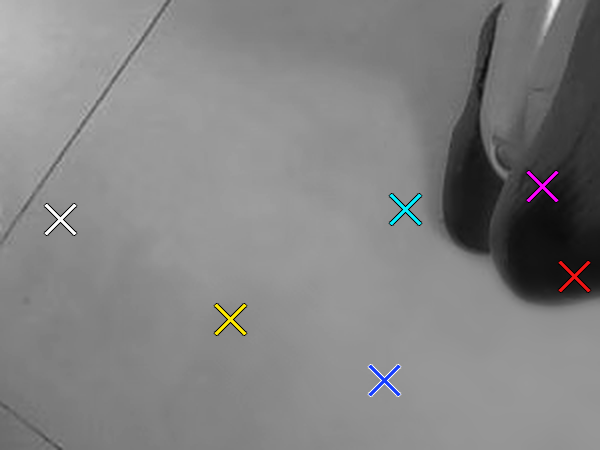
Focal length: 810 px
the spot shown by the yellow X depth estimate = 63.1 cm
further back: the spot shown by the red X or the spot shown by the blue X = The spot shown by the blue X
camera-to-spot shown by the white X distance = 66.0 cm
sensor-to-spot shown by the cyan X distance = 63.2 cm
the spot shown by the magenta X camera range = 8.9 cm
